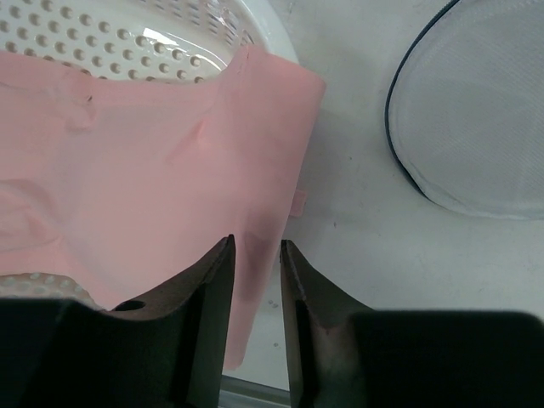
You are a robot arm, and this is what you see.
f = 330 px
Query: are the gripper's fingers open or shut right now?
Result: open, with a gap between them
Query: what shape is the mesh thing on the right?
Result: it looks round, with a curved edge, though part of it is out of view.
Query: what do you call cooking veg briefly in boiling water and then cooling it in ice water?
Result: blanching
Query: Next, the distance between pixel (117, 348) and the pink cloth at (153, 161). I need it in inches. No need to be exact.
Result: 7 inches
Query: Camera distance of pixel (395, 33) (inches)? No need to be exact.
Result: 8 inches
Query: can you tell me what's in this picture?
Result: a black gripper is over a pink cloth-like sheet draped on a white basket with holes, with a mesh item with a dark edge off to the right on a pale surface.
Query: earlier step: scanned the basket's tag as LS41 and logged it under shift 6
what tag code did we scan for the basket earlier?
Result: LS41
